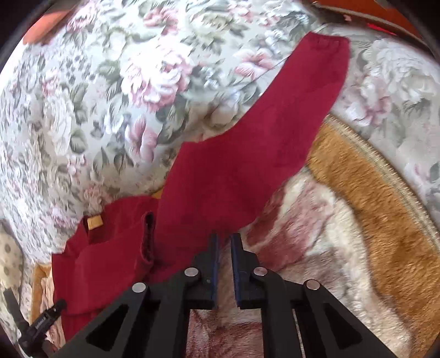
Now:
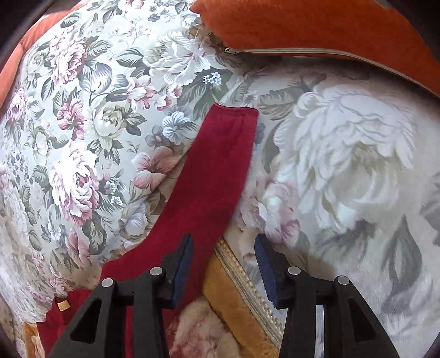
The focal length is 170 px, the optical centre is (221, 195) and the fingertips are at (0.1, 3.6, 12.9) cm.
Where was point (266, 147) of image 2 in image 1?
[358, 60]
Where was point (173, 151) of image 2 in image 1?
[273, 56]
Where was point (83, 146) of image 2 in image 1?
[176, 40]
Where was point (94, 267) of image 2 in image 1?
[154, 164]
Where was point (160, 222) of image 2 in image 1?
[252, 113]
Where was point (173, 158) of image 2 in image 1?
[273, 61]
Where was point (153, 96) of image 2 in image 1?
[255, 16]
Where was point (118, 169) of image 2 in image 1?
[219, 58]
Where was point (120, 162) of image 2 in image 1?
[222, 53]
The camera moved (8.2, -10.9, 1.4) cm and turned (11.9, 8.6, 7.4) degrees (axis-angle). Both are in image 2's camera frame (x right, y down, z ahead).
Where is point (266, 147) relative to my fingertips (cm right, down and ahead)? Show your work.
Same point in image 1: (358, 60)
Lens distortion: too large to triangulate
Depth ≈ 13.5 cm
Right of the camera ≈ 3.7 cm
Down from the camera ≈ -4.1 cm
From the fingertips = (right, down, depth) - fingertips = (3.7, -4.1, 13.5) - (0.1, 3.6, 12.9) = (3.6, -7.7, 0.6) cm
Would the fingertips close on that exact spot? no
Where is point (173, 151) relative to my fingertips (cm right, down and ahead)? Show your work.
Same point in image 1: (273, 56)
Lens distortion: too large to triangulate
Depth ≈ 20.3 cm
Right of the camera ≈ -6.0 cm
Down from the camera ≈ -5.6 cm
From the fingertips = (right, down, depth) - fingertips = (-6.0, -5.6, 20.3) - (0.1, 3.6, 12.9) = (-6.1, -9.2, 7.4) cm
Would the fingertips close on that exact spot? no
